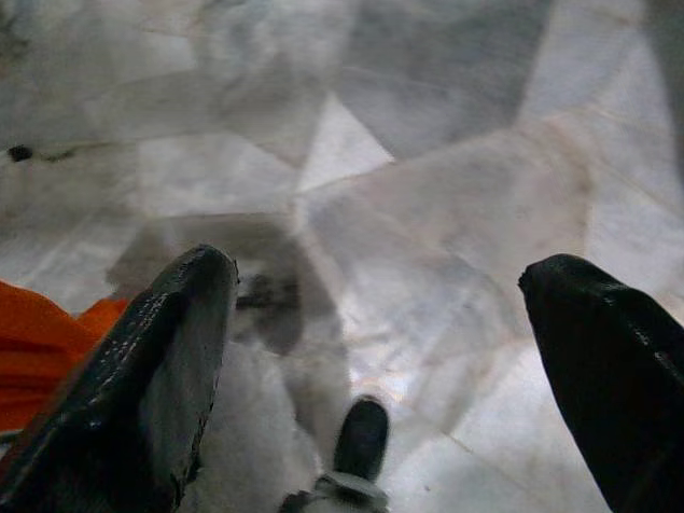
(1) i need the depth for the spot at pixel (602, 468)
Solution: 75 mm
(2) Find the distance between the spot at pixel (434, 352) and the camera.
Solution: 637 mm
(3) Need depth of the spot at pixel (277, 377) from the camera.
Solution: 670 mm
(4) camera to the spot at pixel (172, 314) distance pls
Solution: 68 mm
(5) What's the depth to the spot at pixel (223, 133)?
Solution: 794 mm
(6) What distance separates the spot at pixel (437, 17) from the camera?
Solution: 768 mm
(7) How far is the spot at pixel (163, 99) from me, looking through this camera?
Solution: 826 mm
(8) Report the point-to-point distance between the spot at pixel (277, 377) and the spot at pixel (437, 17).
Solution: 675 mm
